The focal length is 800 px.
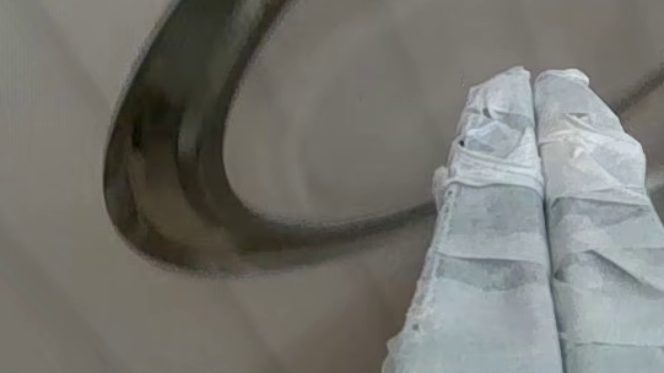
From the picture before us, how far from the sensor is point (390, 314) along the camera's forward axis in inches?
19.29

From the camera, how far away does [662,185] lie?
404 millimetres

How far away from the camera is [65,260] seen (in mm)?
430

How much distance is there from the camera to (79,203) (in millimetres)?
420

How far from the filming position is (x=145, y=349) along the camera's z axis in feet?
1.52

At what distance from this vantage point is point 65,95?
0.40m

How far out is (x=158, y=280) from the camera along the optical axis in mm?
448

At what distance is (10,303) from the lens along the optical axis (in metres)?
0.43
